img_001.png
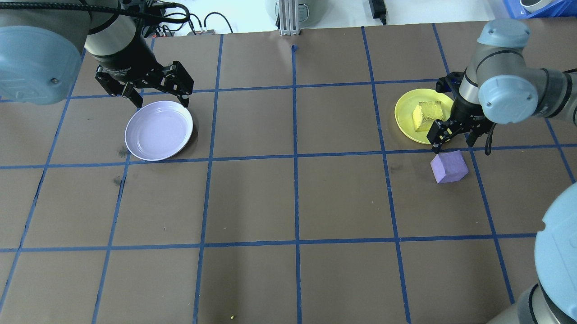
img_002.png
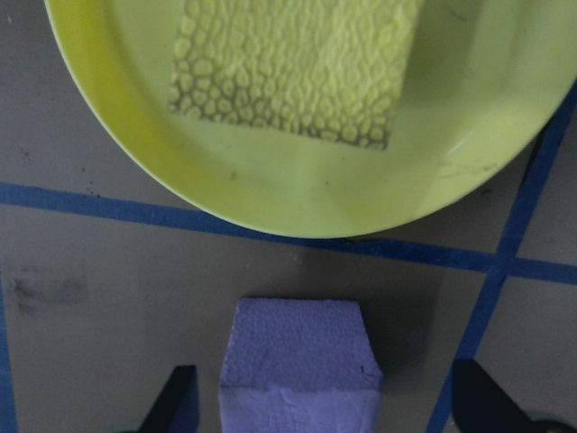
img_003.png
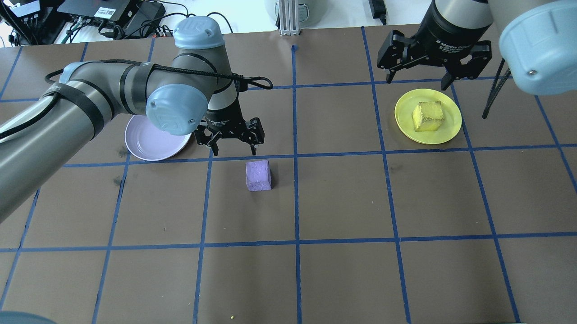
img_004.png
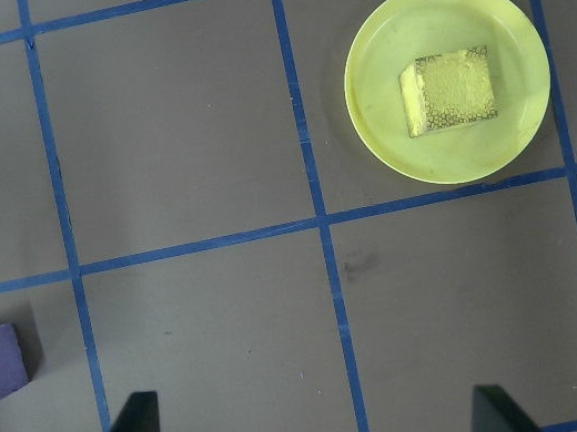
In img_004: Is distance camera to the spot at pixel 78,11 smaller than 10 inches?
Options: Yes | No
No

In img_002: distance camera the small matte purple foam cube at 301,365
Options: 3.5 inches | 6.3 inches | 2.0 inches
6.3 inches

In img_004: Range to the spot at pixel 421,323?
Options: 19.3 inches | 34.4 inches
19.3 inches

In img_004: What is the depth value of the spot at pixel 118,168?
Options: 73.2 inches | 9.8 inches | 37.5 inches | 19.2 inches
19.2 inches

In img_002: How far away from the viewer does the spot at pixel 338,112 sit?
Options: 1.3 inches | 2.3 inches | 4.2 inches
4.2 inches

